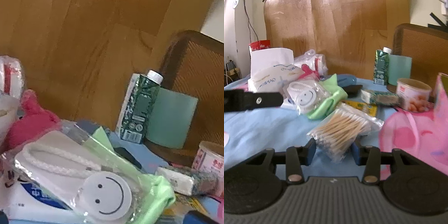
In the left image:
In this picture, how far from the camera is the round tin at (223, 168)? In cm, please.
34.9
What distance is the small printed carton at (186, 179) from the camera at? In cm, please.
29.6
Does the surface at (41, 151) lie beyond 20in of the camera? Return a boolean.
false
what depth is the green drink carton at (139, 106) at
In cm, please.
48.7
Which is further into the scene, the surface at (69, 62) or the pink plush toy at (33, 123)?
surface at (69, 62)
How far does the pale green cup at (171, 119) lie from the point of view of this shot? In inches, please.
19.3
